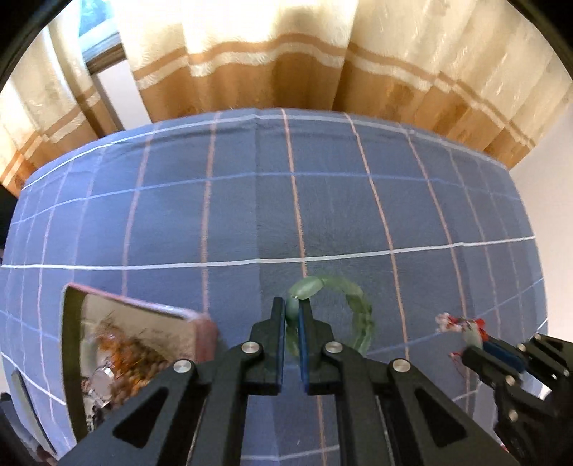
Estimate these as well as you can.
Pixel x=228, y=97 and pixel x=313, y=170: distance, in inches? 18.1 inches
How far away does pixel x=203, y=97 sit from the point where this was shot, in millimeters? 437 millimeters
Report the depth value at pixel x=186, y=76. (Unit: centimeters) 43.4 centimeters
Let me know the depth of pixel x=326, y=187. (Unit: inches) 8.7 inches
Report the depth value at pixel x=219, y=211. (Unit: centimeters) 20.3 centimeters
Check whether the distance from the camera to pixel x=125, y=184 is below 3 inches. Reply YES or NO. NO
